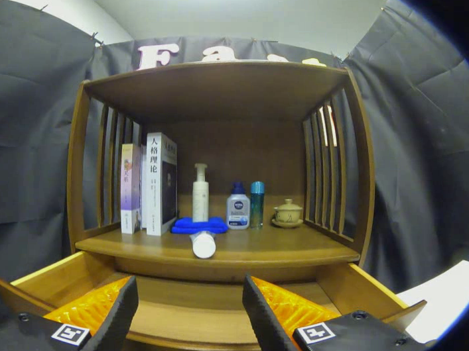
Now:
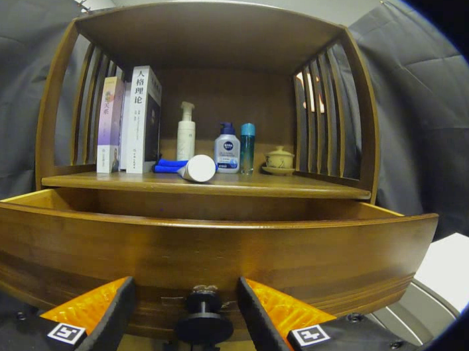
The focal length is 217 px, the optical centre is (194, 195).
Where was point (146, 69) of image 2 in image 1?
[158, 136]
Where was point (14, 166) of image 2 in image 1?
[45, 210]
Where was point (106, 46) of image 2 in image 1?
[119, 106]
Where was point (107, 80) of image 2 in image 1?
[124, 147]
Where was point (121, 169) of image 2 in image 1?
[142, 228]
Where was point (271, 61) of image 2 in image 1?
[279, 111]
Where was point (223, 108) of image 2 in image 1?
[236, 160]
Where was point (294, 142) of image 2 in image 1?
[304, 190]
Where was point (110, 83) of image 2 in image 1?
[127, 150]
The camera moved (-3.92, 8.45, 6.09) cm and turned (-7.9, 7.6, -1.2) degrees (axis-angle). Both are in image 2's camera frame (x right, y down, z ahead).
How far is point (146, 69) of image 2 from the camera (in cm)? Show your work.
Match in image 1: (158, 136)
Lens distortion: too large to triangulate
Depth by eye ~ 38.3 cm
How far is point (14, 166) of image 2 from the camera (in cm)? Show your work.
Match in image 1: (45, 210)
Lens distortion: too large to triangulate
Depth by eye ~ 60.6 cm
